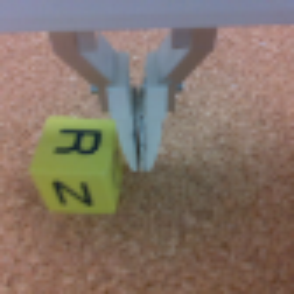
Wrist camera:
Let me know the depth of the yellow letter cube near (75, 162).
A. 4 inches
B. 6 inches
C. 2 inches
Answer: B
